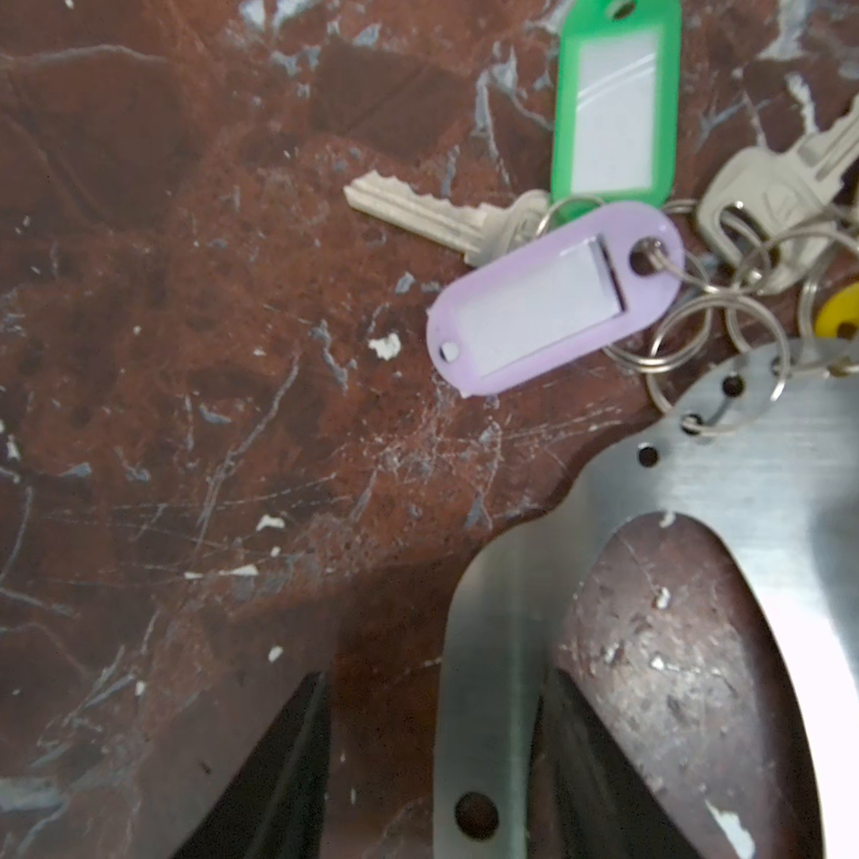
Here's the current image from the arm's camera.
If this photo were flipped left-to-right, would the silver key near (482, 230) appear to the left or right of the green tag near (620, 37)?
=> right
Suppose the frame gets spun around a half turn. Would the green tag near (620, 37) then be to the left or right of the silver key near (482, 230)?
=> left
